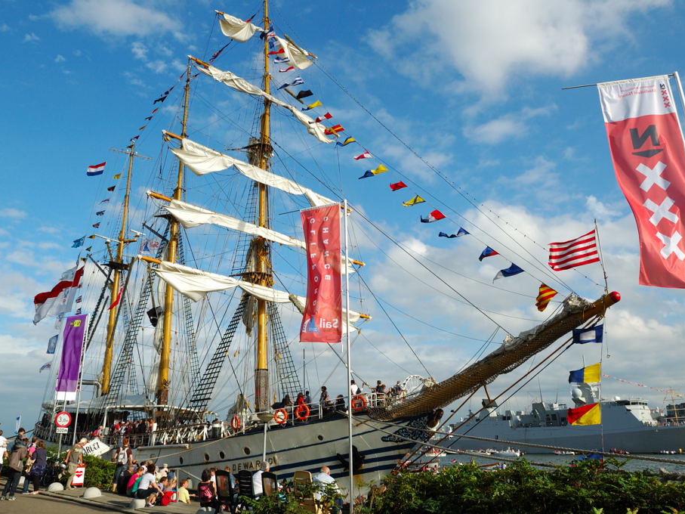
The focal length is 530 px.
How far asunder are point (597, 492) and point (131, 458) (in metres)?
13.9

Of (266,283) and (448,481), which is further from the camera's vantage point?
(266,283)

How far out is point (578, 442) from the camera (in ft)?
197

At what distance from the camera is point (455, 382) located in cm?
1573

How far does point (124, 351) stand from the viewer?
34.3m

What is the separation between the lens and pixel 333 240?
12199mm

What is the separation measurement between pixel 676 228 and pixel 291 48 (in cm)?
2803

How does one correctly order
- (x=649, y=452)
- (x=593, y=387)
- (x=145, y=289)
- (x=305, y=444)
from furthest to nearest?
(x=649, y=452), (x=145, y=289), (x=593, y=387), (x=305, y=444)

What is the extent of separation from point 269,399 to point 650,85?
2046 cm

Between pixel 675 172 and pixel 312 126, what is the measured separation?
24.4 m

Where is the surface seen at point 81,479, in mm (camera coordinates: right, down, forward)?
(-7203, 6149, 14791)

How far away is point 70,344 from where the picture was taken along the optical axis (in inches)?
805

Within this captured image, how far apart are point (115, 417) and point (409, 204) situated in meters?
23.1

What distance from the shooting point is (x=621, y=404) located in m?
57.1

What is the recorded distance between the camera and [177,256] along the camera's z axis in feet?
119

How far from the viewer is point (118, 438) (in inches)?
999

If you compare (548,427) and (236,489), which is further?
(548,427)

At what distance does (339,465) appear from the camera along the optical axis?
1656 centimetres

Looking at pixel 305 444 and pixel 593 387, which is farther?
pixel 593 387

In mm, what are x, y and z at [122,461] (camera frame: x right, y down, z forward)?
(-6592, 6128, 16034)

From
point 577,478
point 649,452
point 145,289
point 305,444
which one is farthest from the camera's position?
point 649,452

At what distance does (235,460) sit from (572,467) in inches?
554

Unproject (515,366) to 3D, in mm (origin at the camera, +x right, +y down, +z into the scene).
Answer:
(4929, 3110, 15098)
